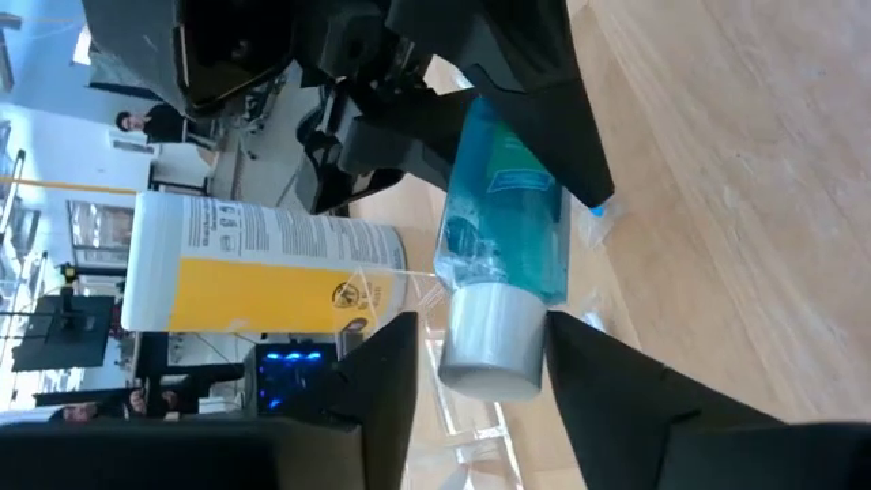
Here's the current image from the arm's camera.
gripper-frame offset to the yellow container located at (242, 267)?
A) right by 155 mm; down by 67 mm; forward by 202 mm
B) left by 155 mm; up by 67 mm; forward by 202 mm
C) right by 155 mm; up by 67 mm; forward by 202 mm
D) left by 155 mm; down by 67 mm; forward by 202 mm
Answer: D
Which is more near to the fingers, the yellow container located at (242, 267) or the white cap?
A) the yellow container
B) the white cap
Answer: B
